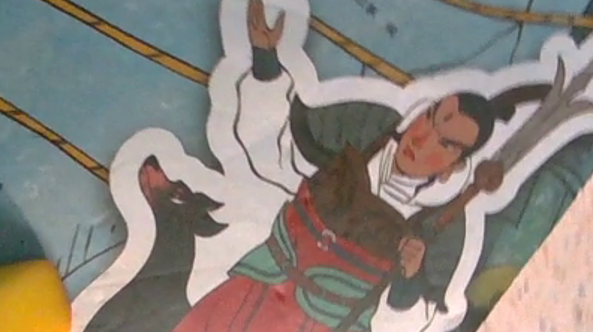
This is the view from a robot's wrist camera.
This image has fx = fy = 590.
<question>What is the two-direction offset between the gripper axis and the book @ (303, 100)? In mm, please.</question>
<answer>Go 7 millimetres to the left and 23 millimetres up.</answer>
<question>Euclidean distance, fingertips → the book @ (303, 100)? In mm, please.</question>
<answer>Close to 33 millimetres.</answer>
